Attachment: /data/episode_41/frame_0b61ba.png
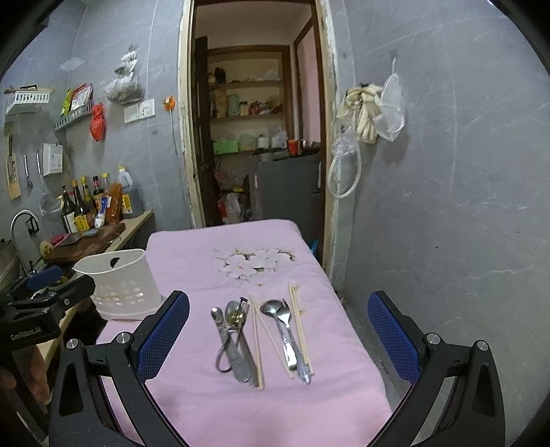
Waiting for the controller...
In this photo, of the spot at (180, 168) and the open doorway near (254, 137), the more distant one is the open doorway near (254, 137).
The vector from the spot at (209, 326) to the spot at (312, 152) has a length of 1367 mm.
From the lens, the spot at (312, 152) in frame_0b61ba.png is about 1420 mm away.
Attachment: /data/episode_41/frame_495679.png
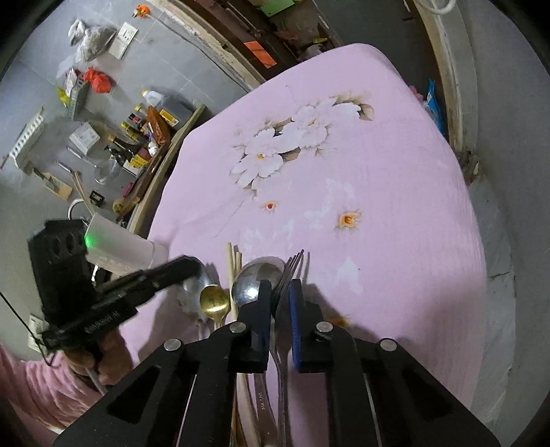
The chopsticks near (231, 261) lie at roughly 175 mm from the camera.
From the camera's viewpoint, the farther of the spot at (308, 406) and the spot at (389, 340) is the spot at (308, 406).
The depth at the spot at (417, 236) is 97 mm.
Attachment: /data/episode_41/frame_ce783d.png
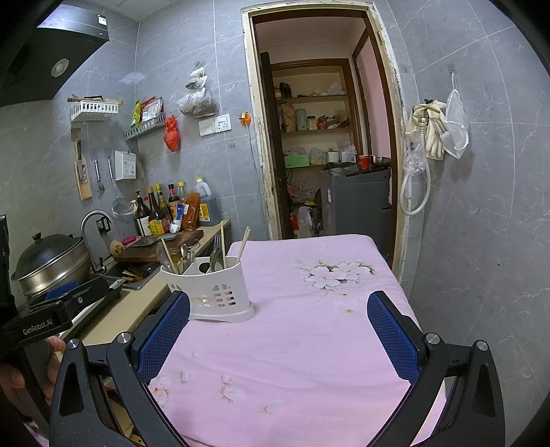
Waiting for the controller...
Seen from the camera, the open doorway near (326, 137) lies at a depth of 2096 mm.
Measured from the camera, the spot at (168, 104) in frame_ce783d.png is 912 mm away.
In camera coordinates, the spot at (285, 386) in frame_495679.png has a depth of 102 mm.
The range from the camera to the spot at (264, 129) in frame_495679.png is 268 mm.
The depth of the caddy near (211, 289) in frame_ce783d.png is 385 mm.
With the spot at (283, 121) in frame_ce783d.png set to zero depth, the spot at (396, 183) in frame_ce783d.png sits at -1024 mm.
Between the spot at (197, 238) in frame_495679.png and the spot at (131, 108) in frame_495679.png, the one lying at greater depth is the spot at (131, 108) in frame_495679.png.
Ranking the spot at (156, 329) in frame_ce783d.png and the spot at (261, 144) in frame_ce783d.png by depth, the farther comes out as the spot at (261, 144) in frame_ce783d.png.
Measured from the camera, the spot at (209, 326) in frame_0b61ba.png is 331 mm away.
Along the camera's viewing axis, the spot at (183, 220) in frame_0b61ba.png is 1004 mm out.
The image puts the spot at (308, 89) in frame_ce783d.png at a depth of 1932 mm.
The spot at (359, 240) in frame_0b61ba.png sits 1094 mm from the camera.
